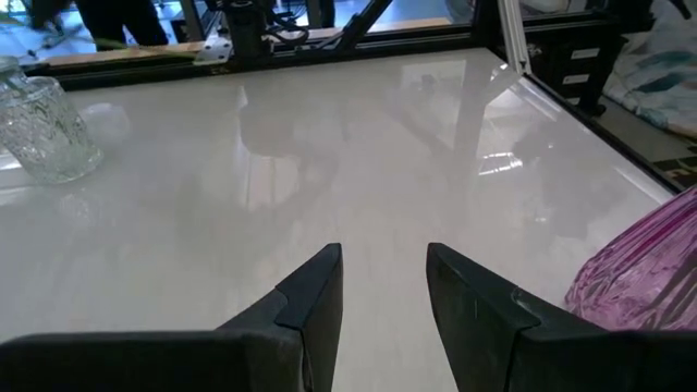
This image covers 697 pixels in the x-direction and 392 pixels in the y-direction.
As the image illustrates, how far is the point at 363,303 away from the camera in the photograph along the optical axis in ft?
0.76

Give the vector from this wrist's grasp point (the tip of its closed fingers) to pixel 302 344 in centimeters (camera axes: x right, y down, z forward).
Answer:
(-1.8, 0.5, -5.1)

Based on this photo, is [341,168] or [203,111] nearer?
[341,168]

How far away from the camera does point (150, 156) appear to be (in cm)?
37.1

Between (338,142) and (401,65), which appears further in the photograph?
(401,65)

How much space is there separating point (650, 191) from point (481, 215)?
0.15 metres

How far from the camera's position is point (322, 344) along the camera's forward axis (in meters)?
0.07

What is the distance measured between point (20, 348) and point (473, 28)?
62.8cm

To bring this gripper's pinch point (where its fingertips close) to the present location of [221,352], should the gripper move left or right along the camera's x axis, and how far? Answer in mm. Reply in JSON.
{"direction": "left", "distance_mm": 23}

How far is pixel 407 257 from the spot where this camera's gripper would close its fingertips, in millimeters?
155

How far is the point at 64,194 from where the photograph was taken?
0.33m

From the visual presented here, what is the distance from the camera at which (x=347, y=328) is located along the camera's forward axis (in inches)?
8.67

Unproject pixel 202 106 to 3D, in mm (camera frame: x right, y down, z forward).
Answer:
(-193, -120, 452)

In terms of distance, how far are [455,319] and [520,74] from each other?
48.7cm

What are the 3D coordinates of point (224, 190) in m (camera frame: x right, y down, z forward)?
(-0.117, -0.009, 0.324)

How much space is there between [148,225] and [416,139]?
26.5cm

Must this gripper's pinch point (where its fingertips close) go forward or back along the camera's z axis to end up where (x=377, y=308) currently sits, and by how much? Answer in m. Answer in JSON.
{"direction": "forward", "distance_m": 0.120}

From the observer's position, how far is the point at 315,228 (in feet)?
0.93

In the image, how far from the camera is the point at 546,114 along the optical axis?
396 mm

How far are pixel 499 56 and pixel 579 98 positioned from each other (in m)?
0.21

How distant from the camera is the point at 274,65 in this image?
1.730 feet

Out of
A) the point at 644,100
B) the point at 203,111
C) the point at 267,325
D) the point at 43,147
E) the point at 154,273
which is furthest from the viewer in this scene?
the point at 644,100

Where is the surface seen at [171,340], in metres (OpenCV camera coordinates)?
(-0.018, 0.014, 0.035)

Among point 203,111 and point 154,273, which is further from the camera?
point 203,111

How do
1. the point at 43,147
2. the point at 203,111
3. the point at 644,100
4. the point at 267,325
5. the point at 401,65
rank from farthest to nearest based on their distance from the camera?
the point at 644,100 → the point at 401,65 → the point at 203,111 → the point at 43,147 → the point at 267,325

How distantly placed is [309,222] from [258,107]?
22.0 cm

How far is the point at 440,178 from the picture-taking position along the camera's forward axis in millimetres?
324
